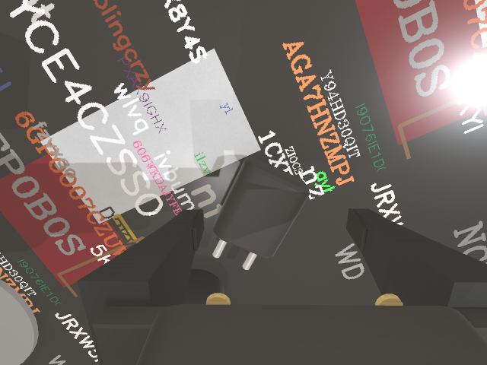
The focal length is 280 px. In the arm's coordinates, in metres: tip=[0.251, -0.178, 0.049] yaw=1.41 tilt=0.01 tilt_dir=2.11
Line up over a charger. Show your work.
Charger: pixel (259, 210)
Going straight down, the gripper lands at: (271, 203)
Gap right in the picture ≈ -0.006 m
Gap up in the picture ≈ -0.004 m
Picture right, in the arm's axes = (cos(yaw), sin(yaw)) = (cos(1.41), sin(1.41)) = (0.160, 0.987)
Picture up, in the arm's axes = (-sin(yaw), cos(yaw)) = (-0.987, 0.160)
Move = gap right × picture right + gap up × picture up = -0.006 × (0.160, 0.987) + (-0.004) × (-0.987, 0.160) = (0.003, -0.007) m
New position = tip + move = (0.251, -0.178) + (0.003, -0.007) = (0.254, -0.185) m
Length of the move = √(0.003² + (-0.007)²) = 0.008 m
Lined up to begin with (within 0.02 m)? 0.008 < 0.02, so yes
